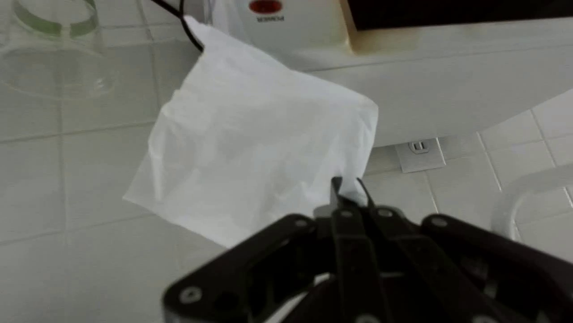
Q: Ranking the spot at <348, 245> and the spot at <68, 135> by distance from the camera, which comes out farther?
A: the spot at <68, 135>
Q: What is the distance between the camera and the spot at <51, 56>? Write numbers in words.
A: four hundred two millimetres
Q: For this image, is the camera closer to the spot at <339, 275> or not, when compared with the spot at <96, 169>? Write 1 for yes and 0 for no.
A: 1
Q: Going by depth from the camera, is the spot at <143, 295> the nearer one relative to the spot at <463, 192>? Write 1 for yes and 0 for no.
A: 1
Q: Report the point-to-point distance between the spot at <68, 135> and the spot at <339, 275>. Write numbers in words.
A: four hundred six millimetres
